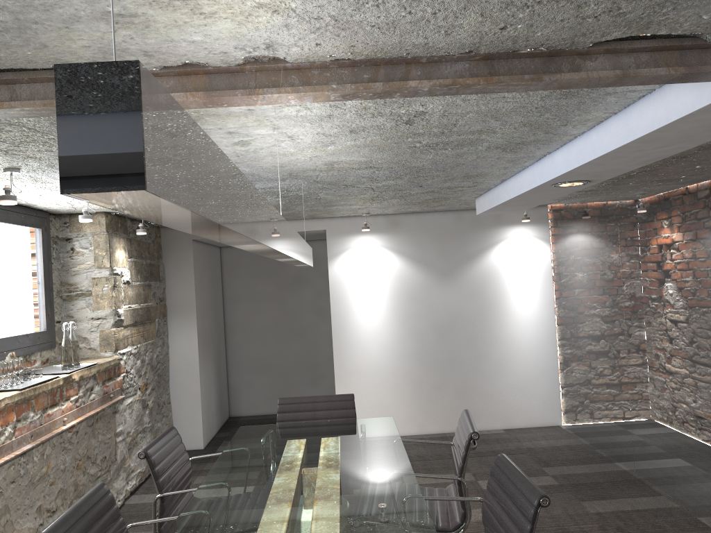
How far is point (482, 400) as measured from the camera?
235 inches

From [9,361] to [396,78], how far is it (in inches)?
109

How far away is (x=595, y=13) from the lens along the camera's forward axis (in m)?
1.50

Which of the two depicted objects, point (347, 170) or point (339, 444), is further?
point (347, 170)

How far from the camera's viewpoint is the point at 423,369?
5.96 m

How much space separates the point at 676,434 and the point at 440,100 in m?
2.95

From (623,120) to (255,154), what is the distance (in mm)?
1593

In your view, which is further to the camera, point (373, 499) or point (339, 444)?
point (339, 444)

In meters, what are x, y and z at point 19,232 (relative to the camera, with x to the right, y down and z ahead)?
(-2.20, -0.22, 4.02)

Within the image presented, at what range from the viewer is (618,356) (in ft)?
15.3

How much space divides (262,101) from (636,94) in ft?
4.55

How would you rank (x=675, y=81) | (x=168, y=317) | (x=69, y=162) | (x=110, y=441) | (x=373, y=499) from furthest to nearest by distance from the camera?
1. (x=168, y=317)
2. (x=110, y=441)
3. (x=373, y=499)
4. (x=675, y=81)
5. (x=69, y=162)

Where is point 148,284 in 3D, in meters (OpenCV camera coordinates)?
(-1.82, 0.16, 5.40)

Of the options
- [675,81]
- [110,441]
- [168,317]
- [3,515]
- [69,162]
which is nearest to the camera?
[69,162]

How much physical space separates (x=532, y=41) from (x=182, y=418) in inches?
204

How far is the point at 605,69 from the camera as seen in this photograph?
1.76m

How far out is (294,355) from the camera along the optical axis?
287 inches

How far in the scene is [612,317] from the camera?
15.5 feet

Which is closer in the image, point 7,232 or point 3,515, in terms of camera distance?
point 3,515

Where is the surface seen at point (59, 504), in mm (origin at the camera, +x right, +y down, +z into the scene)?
(-1688, 1356, 3511)

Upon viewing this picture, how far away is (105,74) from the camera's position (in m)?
0.53

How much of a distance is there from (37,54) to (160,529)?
2.05 metres

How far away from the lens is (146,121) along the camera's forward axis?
540 mm
